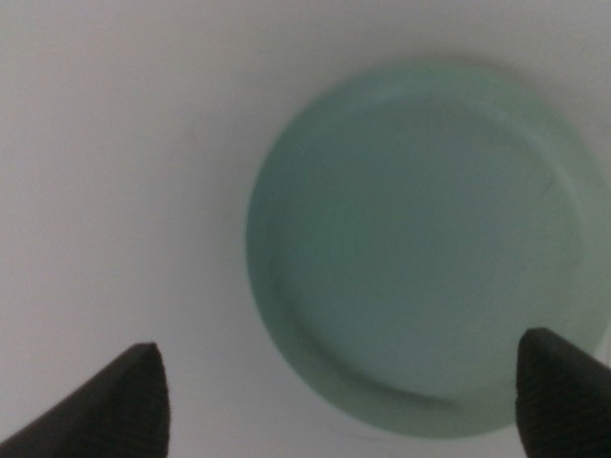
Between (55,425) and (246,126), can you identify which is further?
(246,126)

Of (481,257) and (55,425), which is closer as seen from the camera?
(55,425)

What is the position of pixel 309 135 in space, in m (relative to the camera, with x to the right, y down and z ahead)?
(0.002, -0.048, 0.298)

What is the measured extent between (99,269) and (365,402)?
0.475ft

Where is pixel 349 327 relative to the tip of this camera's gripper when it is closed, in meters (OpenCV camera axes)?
(0.013, 0.018, 0.165)

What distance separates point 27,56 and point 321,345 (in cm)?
20.7

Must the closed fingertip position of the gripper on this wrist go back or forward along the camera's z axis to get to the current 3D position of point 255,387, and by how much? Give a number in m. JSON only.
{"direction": "forward", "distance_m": 0.162}

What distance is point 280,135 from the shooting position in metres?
0.30

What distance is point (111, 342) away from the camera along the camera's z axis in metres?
0.28

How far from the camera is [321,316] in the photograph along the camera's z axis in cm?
28.3

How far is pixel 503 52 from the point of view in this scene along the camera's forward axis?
31.1 centimetres

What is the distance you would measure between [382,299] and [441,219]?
52 mm

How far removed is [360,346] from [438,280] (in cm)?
5.2

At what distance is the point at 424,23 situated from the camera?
310mm

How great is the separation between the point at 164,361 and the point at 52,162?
11.3cm

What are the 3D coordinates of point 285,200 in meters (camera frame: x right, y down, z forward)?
(-0.010, -0.014, 0.291)

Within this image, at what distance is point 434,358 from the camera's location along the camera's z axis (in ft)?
0.93

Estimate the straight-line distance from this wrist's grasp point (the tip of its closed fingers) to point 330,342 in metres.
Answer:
0.16

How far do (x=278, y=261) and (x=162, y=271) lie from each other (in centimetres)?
5.7

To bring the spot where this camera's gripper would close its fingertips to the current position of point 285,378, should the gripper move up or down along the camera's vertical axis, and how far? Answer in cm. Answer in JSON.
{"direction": "down", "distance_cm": 4.2}

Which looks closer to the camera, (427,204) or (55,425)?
(55,425)

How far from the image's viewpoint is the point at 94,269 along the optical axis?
0.29 metres

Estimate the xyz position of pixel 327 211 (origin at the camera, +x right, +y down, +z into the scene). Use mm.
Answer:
(11, -9, 292)

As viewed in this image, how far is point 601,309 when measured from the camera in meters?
0.29

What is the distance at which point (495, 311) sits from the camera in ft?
0.95
